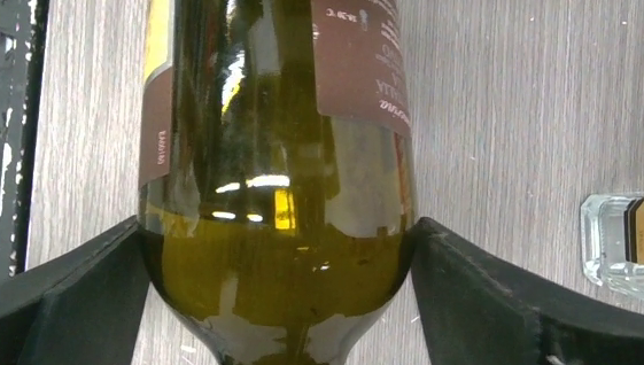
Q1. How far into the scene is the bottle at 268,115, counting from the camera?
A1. Roughly 10.7cm.

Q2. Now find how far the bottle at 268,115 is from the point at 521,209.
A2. I get 27.6cm.

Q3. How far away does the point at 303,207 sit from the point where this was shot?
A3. Maybe 10.5cm.

